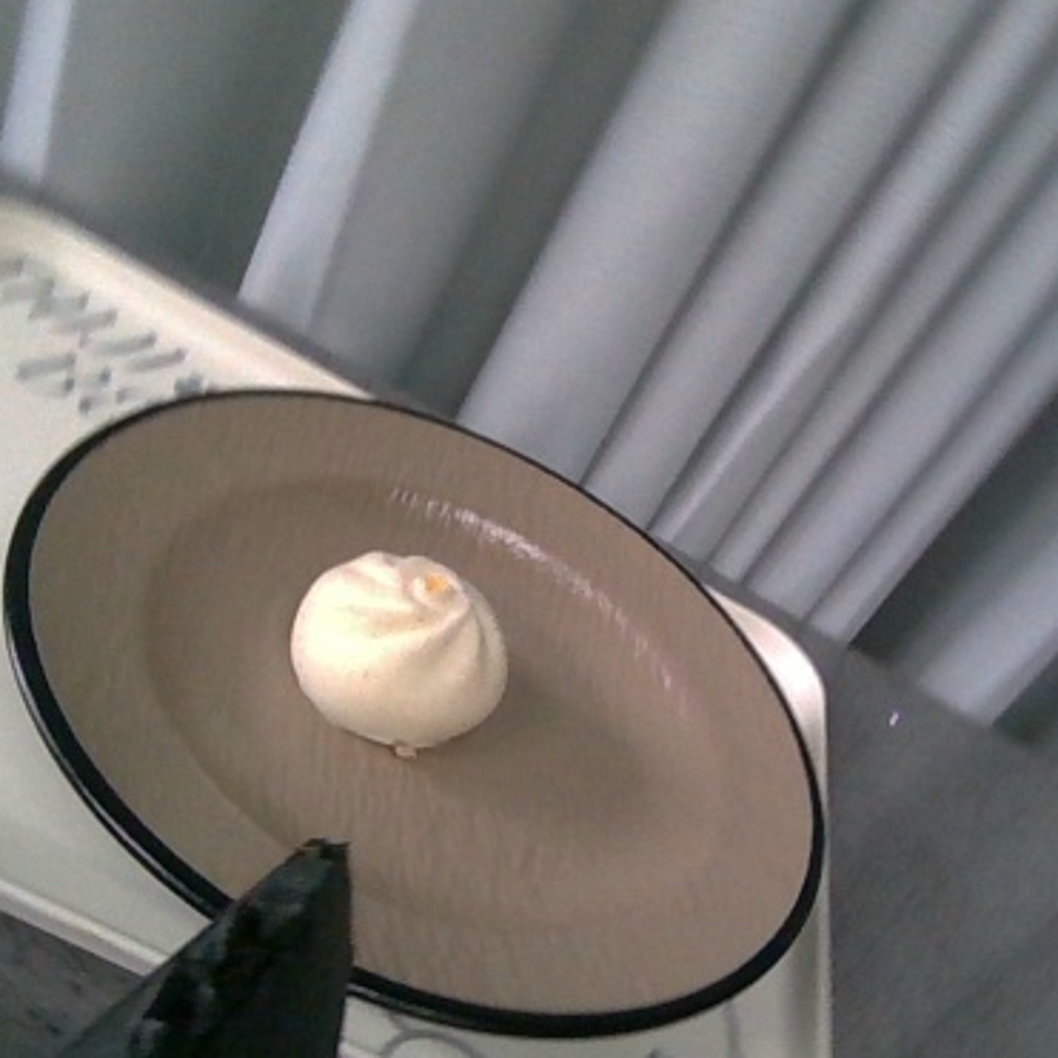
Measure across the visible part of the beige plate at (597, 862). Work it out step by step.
Real span ≈ 20.8 cm
Edges: (28, 510), (805, 912)
Span in pixels = sqrt((805 - 28)^2 + (912 - 510)^2) = 875 px
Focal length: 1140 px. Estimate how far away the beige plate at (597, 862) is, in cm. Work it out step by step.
Distance from the camera = focal length * real span / span in pixels = 1140 * 20.8 / 875 = 27.1 cm
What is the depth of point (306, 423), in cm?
34.1
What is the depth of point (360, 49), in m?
0.433
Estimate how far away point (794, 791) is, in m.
0.335
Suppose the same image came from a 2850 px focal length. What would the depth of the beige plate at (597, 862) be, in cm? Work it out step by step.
Distance from the camera = focal length * real span / span in pixels = 2850 * 20.8 / 875 = 67.7 cm
